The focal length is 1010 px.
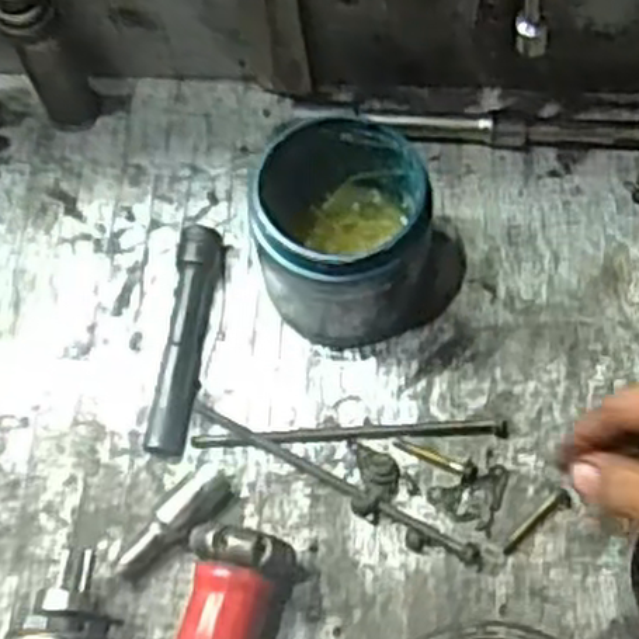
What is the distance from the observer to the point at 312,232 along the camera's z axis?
0.58 m

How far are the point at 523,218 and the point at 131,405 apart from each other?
0.830 feet

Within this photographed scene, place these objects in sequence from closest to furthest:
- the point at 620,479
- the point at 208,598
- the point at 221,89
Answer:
the point at 620,479 → the point at 208,598 → the point at 221,89

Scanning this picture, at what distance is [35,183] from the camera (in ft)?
2.10

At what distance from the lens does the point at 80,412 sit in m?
0.57

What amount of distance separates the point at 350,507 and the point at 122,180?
249 millimetres

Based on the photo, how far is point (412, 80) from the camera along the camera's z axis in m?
0.63

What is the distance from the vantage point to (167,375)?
0.56 meters

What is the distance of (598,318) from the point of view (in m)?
0.58

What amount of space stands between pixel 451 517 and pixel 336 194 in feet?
0.65

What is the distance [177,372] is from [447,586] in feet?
0.60

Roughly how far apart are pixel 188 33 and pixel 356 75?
0.347ft

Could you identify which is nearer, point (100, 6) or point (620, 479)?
point (620, 479)

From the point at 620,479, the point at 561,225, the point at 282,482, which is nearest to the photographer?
the point at 620,479

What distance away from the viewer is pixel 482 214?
2.000 feet

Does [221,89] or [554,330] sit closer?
[554,330]

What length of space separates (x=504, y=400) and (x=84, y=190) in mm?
286

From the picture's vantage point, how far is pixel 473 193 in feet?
2.02

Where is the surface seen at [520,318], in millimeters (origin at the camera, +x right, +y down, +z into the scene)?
(117, -1, 581)

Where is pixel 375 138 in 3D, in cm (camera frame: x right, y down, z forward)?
(2.9, -9.4, 51.9)

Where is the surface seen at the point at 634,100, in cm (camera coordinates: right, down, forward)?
(21.2, -14.8, 65.8)

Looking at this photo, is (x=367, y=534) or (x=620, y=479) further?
(x=367, y=534)

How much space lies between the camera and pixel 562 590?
0.52 meters
